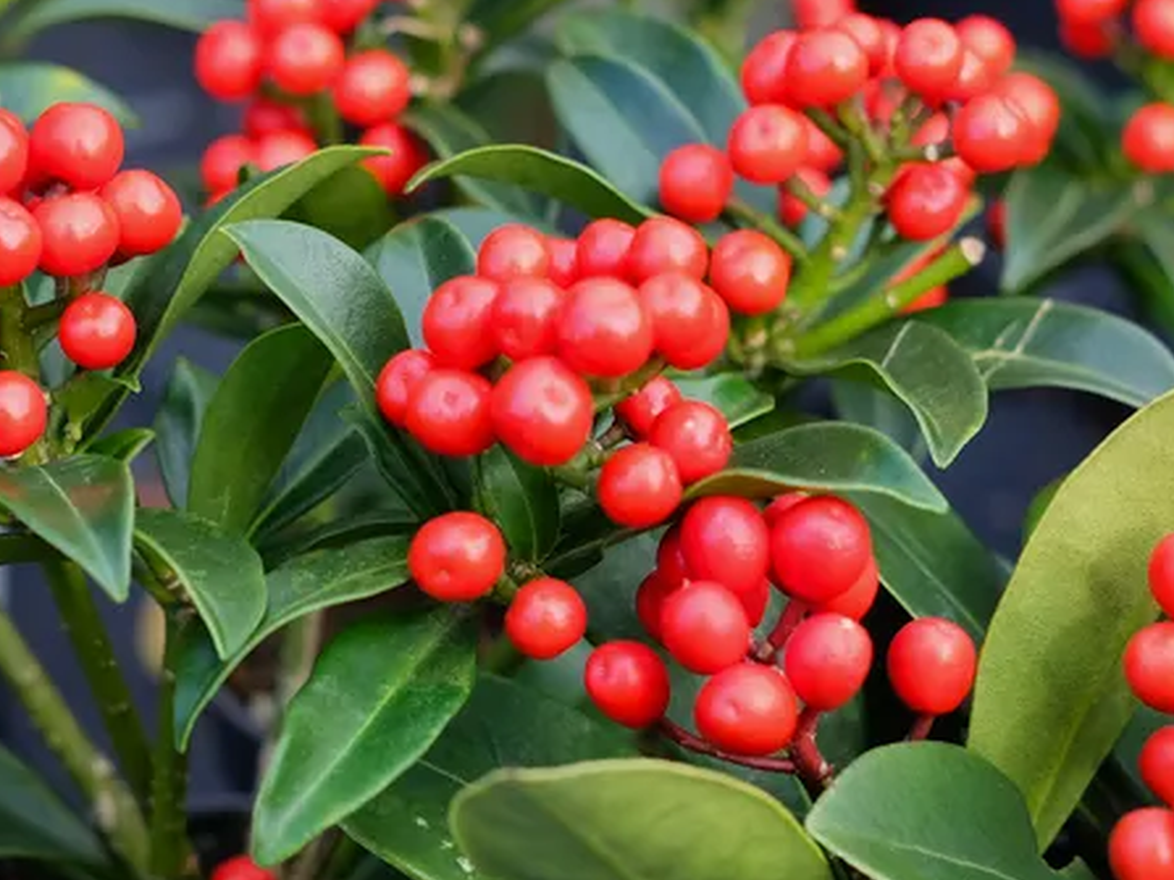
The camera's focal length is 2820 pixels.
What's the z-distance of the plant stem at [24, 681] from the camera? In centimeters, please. 32.2 centimeters
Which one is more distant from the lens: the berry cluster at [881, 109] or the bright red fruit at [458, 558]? the berry cluster
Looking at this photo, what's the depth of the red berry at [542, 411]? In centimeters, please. 23.8 centimeters
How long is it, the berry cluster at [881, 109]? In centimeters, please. 3.9 centimeters
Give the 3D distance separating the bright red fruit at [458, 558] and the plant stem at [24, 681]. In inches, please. 3.7 inches
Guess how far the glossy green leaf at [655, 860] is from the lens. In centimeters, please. 22.9 centimeters
